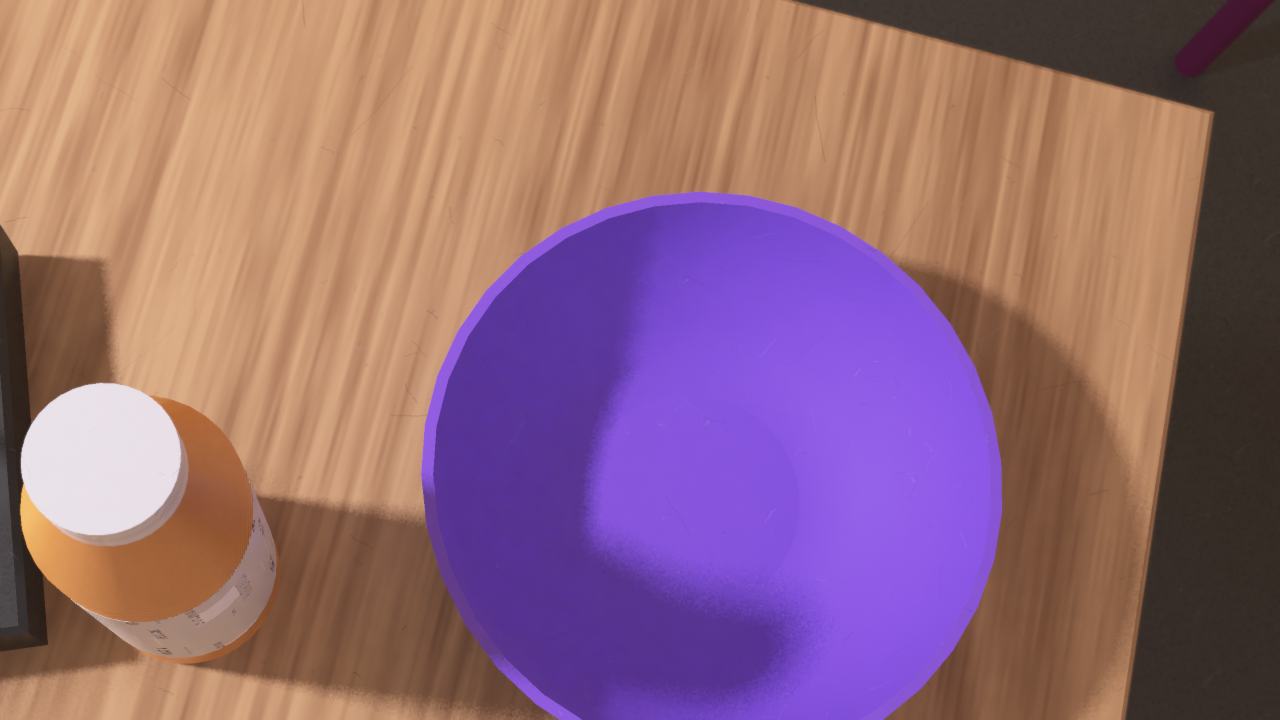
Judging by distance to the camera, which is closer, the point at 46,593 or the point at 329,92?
the point at 46,593

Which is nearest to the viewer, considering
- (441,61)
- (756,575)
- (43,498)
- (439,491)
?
(43,498)

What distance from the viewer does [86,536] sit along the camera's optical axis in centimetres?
35.2

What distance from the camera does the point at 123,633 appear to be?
0.43 m

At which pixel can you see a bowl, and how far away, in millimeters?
(711, 469), 518 millimeters

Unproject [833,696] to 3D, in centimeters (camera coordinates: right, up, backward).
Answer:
(5.1, -8.8, -47.9)

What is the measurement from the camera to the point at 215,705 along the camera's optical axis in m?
0.49

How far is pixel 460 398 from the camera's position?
18.95 inches

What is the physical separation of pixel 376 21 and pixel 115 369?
0.13 meters

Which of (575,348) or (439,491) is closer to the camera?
(439,491)

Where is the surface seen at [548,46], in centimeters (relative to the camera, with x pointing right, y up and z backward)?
(-2.7, 9.4, -55.0)

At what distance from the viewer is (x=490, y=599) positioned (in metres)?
0.47

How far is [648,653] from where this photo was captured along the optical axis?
498 mm

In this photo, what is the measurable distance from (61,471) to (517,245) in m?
0.20

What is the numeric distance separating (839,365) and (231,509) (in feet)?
0.63

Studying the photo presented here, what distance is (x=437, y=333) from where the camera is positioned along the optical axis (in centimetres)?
52.3

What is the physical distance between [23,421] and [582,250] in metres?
0.16

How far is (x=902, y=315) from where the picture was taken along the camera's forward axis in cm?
50.0
